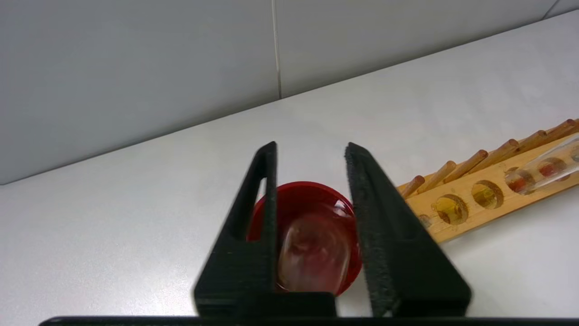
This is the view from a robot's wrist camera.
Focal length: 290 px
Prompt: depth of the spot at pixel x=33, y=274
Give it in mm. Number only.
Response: 287

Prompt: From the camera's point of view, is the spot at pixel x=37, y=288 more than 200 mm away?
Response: Yep

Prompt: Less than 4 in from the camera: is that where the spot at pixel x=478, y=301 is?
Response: Nope

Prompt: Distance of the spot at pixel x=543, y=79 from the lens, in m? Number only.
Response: 0.37

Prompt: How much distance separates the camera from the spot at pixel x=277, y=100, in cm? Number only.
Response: 37

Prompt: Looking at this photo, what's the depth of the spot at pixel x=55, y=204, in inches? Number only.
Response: 12

